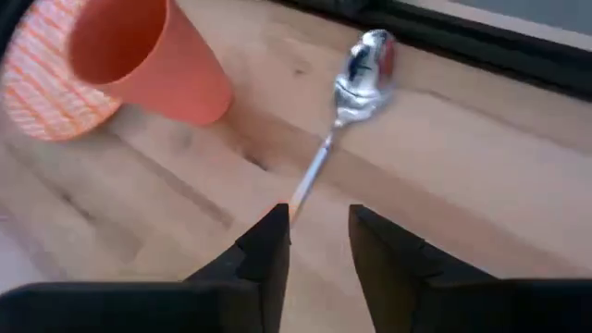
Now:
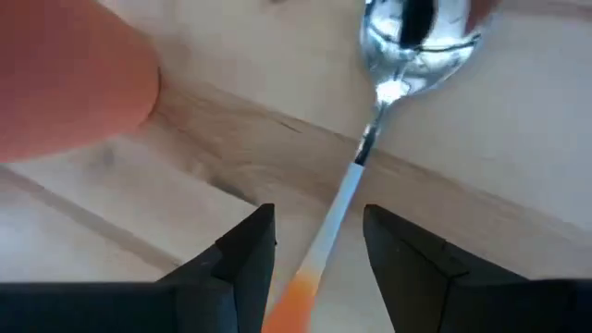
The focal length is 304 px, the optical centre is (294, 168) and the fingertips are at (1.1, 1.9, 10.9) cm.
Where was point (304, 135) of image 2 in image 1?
[299, 135]
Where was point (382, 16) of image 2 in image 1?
[341, 78]
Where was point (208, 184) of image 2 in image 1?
[244, 158]
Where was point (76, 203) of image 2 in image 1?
[161, 164]
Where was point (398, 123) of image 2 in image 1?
[347, 133]
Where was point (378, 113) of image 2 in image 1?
[337, 126]
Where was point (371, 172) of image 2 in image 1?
[330, 155]
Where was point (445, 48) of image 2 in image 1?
[368, 96]
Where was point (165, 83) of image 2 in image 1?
[233, 103]
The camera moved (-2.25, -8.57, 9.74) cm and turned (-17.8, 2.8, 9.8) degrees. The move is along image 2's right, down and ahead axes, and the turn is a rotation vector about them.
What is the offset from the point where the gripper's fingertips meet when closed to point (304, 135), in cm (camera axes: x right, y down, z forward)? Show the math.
Match in image 1: (299, 135)
Lens distortion: small
Corrected for the turn = (299, 135) rotated by (17.8, -2.8, -9.8) degrees = (269, 34)
Disparity in y = 34 - 135 = -101 px
Pixels from centre = 34 - 168 = -134 px
Depth = (focal length × move down - pixels from centre × move ahead) / disparity = (304 × (-8.57) - (-134) × 9.74) / (-101) = (-2605.28 - (-1305.16)) / (-101) = -1300.12 / (-101) = 12.9 cm
Right of the camera = (x - centre x) × depth / focal length = (304 - 294) × 12.9 / 304 = 0.4 cm
Down from the camera = (y - centre y) × depth / focal length = (135 - 168) × 12.9 / 304 = -1.4 cm
Offset = (right, down, depth) - fingertips = (0.4, -1.4, 12.9) - (1.1, 1.9, 10.9) = (-0.7, -3.3, 2.0) cm
If I closed now, would that point be between the fingertips? no
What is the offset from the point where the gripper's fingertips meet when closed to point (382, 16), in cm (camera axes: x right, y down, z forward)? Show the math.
Match in image 1: (341, 78)
Lens distortion: small
Corrected for the turn = (341, 78) rotated by (17.8, -2.8, -9.8) degrees = (305, -45)
Disparity in x = 305 - 382 = -77 px
Pixels from centre = 305 - 294 = 11 px
Depth = (focal length × move right - pixels from centre × move ahead) / disparity = (304 × (-2.25) - 11 × 9.74) / (-77) = (-684 - 107.14) / (-77) = -791.14 / (-77) = 10.3 cm
Right of the camera = (x - centre x) × depth / focal length = (382 - 294) × 10.3 / 304 = 3.0 cm
Down from the camera = (y - centre y) × depth / focal length = (16 - 168) × 10.3 / 304 = -5.2 cm
Offset = (right, down, depth) - fingertips = (3.0, -5.2, 10.3) - (1.1, 1.9, 10.9) = (1.9, -7.1, -0.6) cm
If I closed now, would that point be between the fingertips? no
